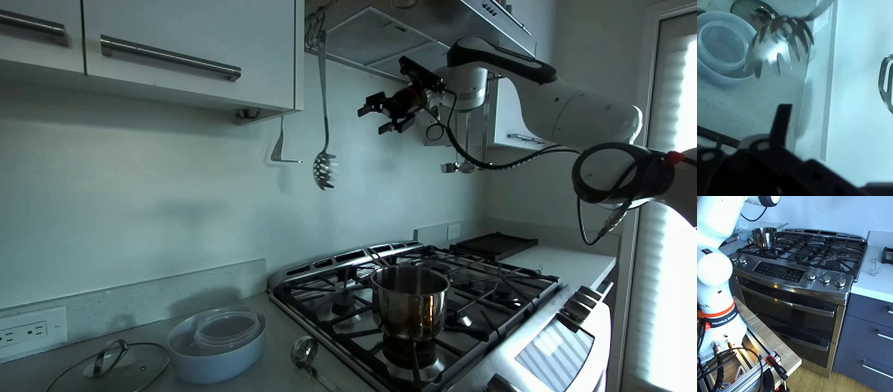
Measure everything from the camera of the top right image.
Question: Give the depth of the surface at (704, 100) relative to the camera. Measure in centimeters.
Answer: 67.4 centimeters

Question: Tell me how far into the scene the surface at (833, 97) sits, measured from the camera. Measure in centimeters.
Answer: 74.1 centimeters

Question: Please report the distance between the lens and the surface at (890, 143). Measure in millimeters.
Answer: 514 millimeters

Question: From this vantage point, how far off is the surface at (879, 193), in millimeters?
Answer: 92 millimeters

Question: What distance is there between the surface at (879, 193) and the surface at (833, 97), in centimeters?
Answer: 65.3 centimeters

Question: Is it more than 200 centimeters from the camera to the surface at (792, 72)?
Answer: no

